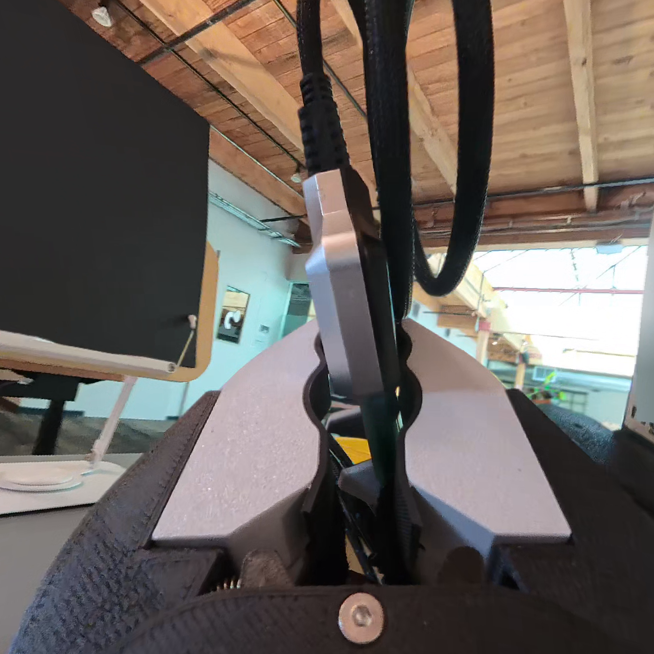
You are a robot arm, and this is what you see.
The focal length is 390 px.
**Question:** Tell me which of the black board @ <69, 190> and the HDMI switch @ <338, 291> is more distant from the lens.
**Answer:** The black board

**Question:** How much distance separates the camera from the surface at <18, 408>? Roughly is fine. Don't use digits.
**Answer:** Four thousand one hundred eight millimetres

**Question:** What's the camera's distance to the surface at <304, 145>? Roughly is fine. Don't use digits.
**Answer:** Ninety-eight millimetres

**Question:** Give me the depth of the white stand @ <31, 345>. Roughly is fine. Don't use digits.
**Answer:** Four hundred twenty-three millimetres

